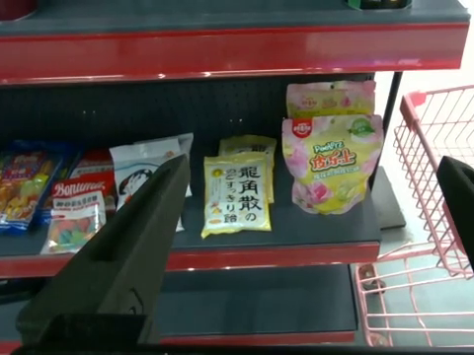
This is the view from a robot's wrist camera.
Ignore everything else; how wide is the yellow bag seen at <236, 203>?
=> 12.0 centimetres.
